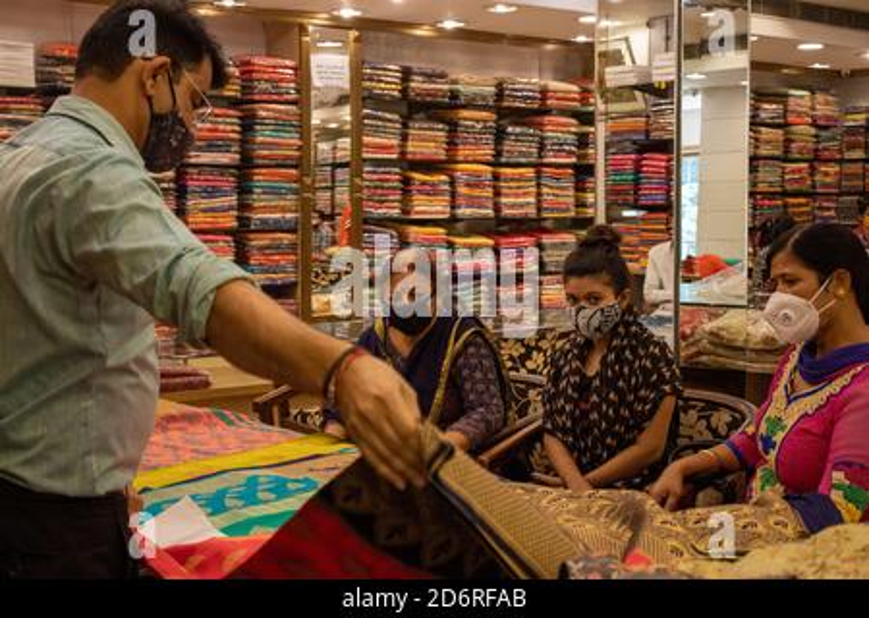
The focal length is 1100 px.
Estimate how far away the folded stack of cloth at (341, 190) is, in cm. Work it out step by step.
Endpoints: (340, 167), (339, 212)
Actual size ≈ 27.9 cm
Apparent size = √((340 − 339)² + (212 − 167)²) = 45 px
Depth = focal length × actual size ÷ apparent size = 1100 × 27.9 ÷ 45 = 682.0 cm
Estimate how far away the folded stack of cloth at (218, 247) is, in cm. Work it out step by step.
Endpoints: (196, 235), (233, 237)
Actual size ≈ 22.5 cm
Apparent size = √((233 − 196)² + (237 − 235)²) = 37 px
Depth = focal length × actual size ÷ apparent size = 1100 × 22.5 ÷ 37 = 668.9 cm
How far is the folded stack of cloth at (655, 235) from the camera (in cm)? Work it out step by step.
Endpoints: (647, 211), (646, 265)
Actual size ≈ 27.3 cm
Apparent size = √((647 − 646)² + (265 − 211)²) = 54 px
Depth = focal length × actual size ÷ apparent size = 1100 × 27.3 ÷ 54 = 556.1 cm
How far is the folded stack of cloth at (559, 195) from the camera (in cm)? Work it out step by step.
Endpoints: (557, 167), (557, 217)
Actual size ≈ 36.8 cm
Apparent size = 217 − 167 = 50 px
Depth = focal length × actual size ÷ apparent size = 1100 × 36.8 ÷ 50 = 809.6 cm
